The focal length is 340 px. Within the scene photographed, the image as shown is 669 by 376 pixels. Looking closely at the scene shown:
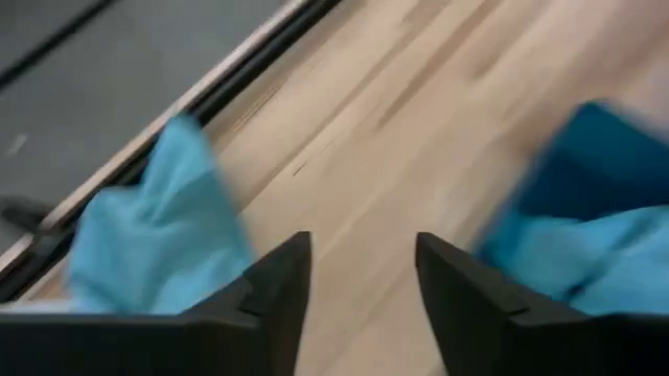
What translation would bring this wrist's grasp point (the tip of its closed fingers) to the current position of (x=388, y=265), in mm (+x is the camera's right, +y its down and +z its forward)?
(38, 50, 204)

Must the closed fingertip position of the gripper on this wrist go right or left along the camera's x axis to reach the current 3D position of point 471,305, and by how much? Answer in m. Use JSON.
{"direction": "right", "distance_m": 0.019}

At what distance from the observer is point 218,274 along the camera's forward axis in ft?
0.92

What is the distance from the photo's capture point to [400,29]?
1.246ft

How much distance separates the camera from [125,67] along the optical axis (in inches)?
54.06

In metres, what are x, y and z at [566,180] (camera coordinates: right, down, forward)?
(0.225, -0.011, 0.330)

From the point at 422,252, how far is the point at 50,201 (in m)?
1.57

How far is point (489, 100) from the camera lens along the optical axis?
0.35m

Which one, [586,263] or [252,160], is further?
[252,160]

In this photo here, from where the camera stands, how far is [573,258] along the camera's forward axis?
0.28 metres

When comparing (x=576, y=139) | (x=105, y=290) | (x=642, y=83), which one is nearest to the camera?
(x=105, y=290)

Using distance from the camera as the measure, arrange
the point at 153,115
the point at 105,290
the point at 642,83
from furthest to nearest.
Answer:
the point at 153,115 > the point at 642,83 > the point at 105,290

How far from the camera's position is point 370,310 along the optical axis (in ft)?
1.00

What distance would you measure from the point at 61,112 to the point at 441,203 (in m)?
1.59

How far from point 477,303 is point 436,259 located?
2.0 cm

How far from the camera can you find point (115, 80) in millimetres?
1359

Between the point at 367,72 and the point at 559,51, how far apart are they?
21.5cm

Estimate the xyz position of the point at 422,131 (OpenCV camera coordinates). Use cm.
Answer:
(8.8, -6.2, 34.8)

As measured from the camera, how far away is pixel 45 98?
53.05 inches

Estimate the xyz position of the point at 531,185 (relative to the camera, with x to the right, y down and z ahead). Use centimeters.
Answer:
(19.1, -0.5, 33.0)

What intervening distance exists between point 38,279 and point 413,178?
1.215 feet

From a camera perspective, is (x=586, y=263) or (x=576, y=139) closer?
(x=586, y=263)

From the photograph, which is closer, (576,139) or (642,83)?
(576,139)

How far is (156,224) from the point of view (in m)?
0.27

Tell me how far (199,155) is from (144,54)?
4.612 feet

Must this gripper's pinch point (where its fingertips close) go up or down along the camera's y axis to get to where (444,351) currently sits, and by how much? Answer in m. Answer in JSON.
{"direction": "down", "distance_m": 0.022}

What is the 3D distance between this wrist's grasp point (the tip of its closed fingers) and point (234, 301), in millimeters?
55
